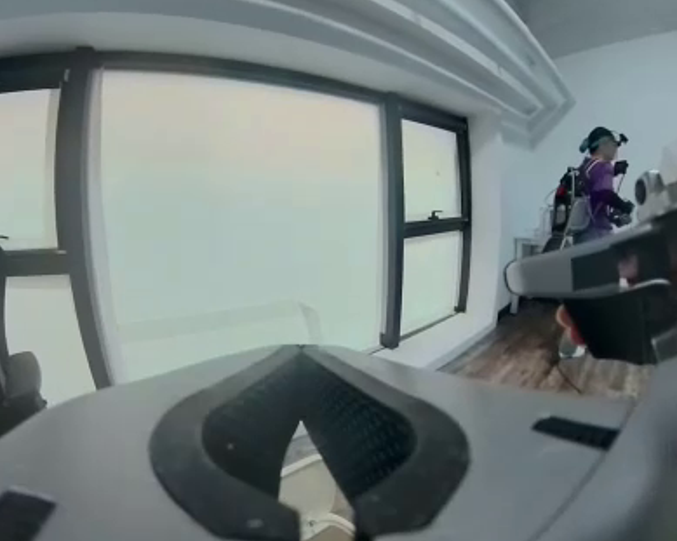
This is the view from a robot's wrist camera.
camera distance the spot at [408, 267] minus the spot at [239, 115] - 0.9 metres
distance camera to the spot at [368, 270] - 1.7 metres
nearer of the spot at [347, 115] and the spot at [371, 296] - the spot at [347, 115]
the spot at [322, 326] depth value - 1.6 metres
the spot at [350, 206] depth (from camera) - 1.5 metres
